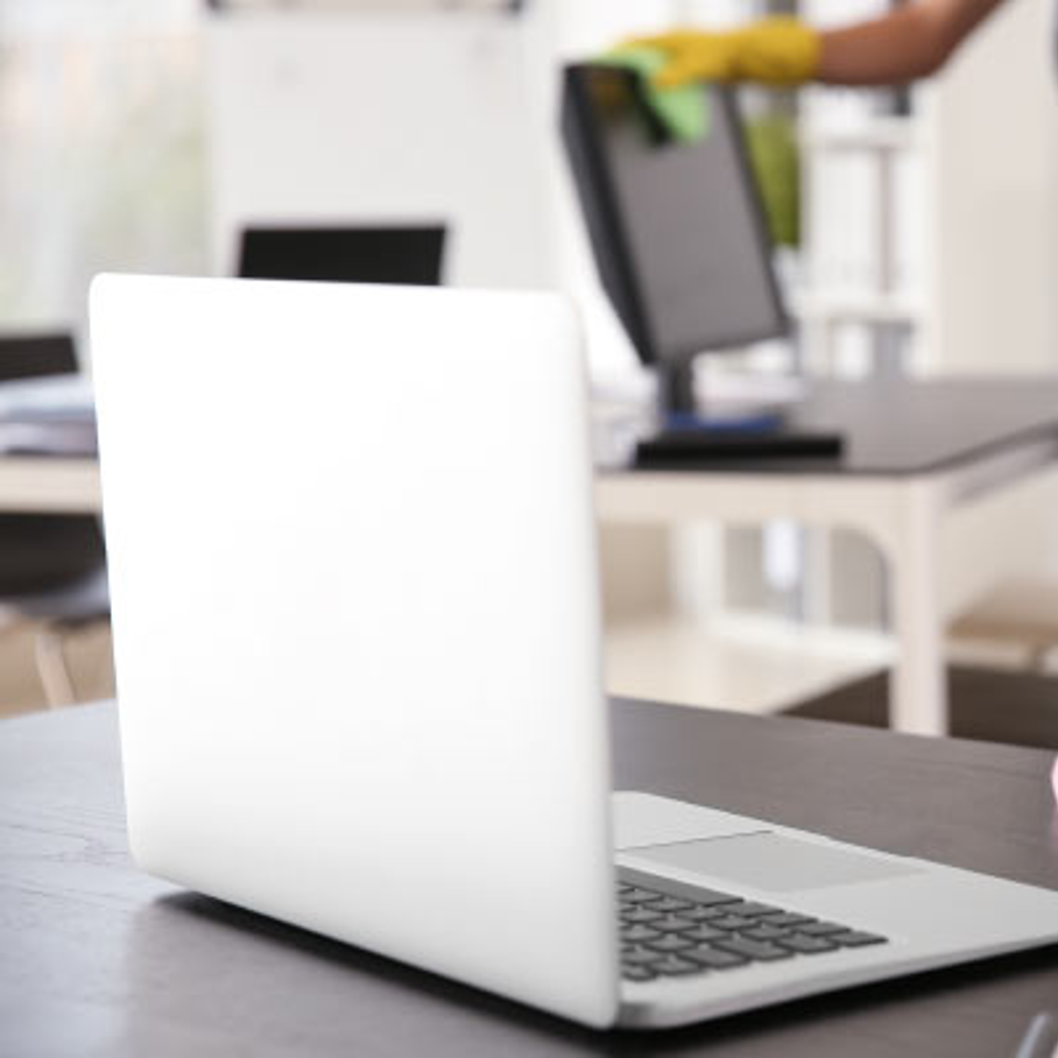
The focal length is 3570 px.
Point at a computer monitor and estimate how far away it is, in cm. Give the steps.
Pixel: (670, 226)
Opposite edges: (607, 67), (720, 347)
Size in the image = √((720 - 607)² + (347 - 67)²) = 302 px
Physical size ≈ 29.4 cm
Distance from the camera = focal length · physical size / size in the image = 3570 · 29.4 / 302 = 347.5 cm
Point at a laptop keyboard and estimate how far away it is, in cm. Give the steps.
Pixel: (712, 929)
Opposite edges: (622, 921), (884, 942)
Size in the image = √((884 - 622)² + (942 - 921)²) = 263 px
Physical size ≈ 11.2 cm
Distance from the camera = focal length · physical size / size in the image = 3570 · 11.2 / 263 = 152.0 cm
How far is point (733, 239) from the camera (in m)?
3.657
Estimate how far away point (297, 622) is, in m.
1.529
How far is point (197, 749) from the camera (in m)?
1.608
